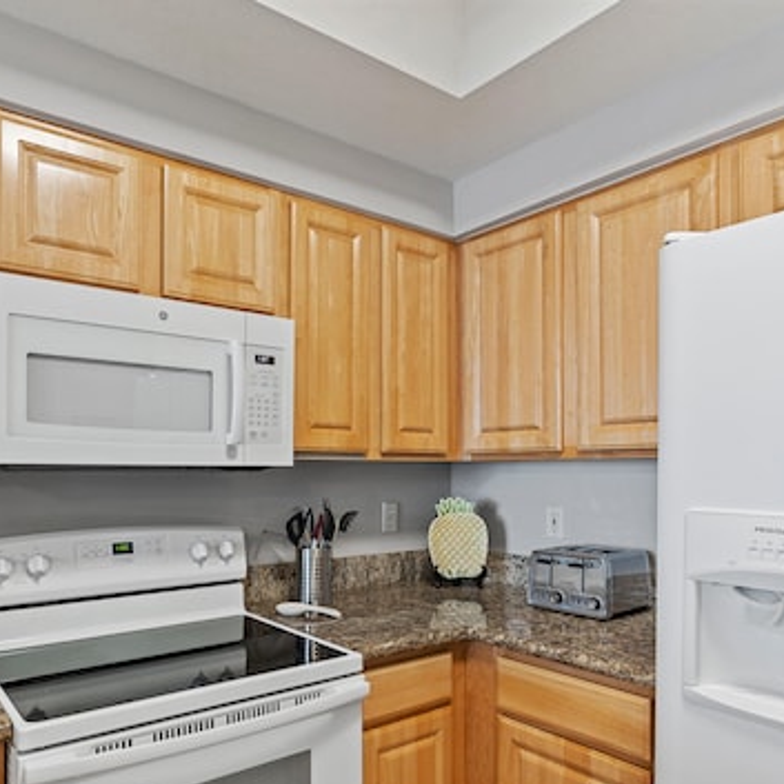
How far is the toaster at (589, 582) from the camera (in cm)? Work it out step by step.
Endpoints: (526, 582), (653, 582)
Actual size: about 36.4 cm
Size in pixels = 653 - 526 = 127 px
Focal length: about 690 px
Distance = focal length * actual size / size in pixels = 690 * 36.4 / 127 = 197.8 cm
